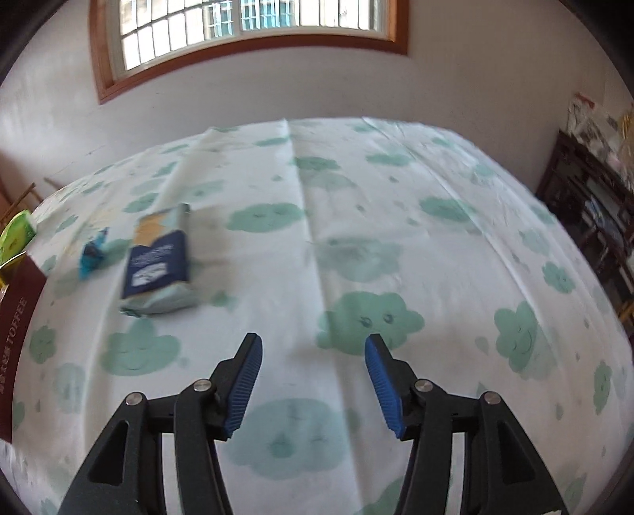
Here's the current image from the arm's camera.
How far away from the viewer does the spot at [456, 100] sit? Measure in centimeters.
87.5 cm.
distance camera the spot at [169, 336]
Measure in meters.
0.137 m.
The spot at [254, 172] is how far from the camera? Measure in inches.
10.9 in.
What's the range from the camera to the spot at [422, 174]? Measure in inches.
10.7 in.
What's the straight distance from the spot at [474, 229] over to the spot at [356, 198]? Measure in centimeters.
12.7 cm.
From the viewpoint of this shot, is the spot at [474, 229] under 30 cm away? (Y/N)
Y.
